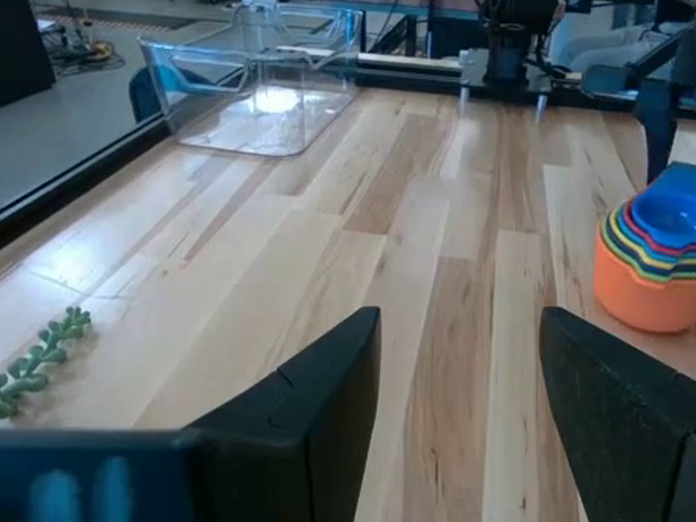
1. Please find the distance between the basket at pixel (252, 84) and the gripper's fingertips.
44.9 cm.
